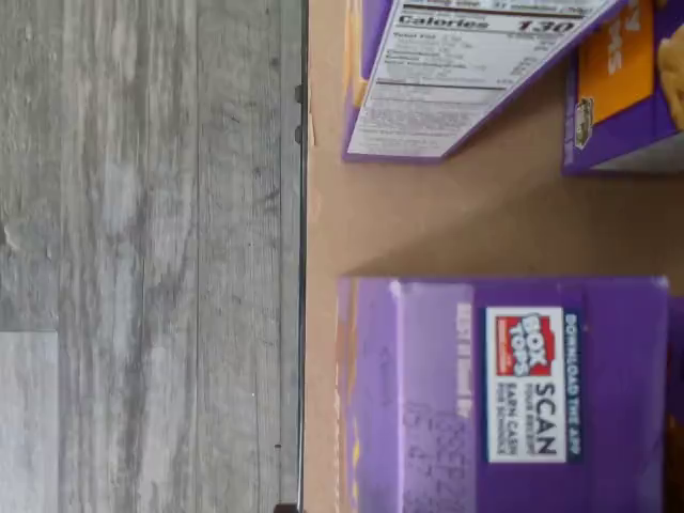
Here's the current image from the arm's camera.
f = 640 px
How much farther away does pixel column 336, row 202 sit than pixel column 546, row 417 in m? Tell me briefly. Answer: I'd say 0.202 m.
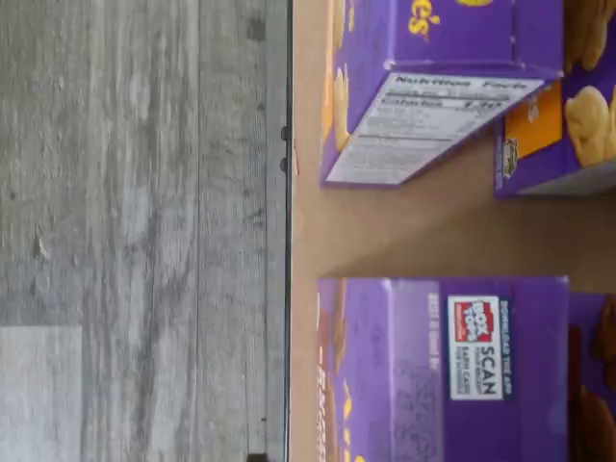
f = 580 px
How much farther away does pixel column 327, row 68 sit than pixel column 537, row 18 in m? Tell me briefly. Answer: I'd say 0.139 m.
